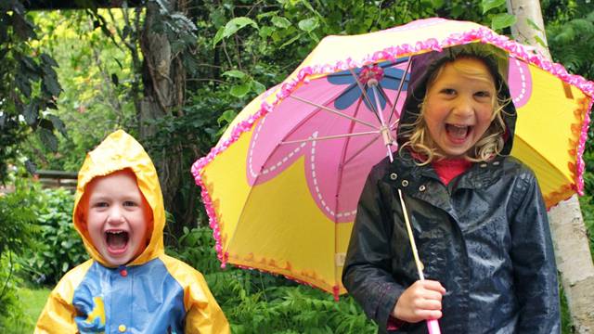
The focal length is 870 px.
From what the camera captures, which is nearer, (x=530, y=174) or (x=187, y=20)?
(x=530, y=174)

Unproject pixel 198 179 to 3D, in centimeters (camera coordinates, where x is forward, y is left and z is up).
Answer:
(319, 36, -5)

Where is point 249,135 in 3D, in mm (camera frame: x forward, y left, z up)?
(3125, 172, 112)

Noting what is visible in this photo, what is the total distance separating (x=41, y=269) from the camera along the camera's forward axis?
1036 cm

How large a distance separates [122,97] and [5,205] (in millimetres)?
2312

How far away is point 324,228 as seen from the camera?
11.3ft

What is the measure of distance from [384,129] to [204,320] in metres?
0.99

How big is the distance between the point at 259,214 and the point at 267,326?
1640mm

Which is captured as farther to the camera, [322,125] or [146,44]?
[146,44]

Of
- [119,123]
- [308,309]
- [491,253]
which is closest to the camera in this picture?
[491,253]

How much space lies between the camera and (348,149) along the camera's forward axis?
11.2 feet

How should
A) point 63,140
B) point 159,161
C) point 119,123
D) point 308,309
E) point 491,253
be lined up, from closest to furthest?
1. point 491,253
2. point 308,309
3. point 159,161
4. point 119,123
5. point 63,140

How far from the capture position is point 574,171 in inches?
125

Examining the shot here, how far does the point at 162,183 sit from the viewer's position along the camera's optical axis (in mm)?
6418

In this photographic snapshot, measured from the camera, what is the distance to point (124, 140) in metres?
3.39

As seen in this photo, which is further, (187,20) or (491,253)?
(187,20)

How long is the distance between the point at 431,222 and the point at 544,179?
0.72 m

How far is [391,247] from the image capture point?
2.82 meters

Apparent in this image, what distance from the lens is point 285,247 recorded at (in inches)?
136

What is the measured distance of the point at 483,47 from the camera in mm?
2746

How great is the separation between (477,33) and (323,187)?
1.15m

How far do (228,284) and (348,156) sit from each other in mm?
1962

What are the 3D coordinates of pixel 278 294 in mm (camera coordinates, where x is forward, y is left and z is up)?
(5191, 108, -763)
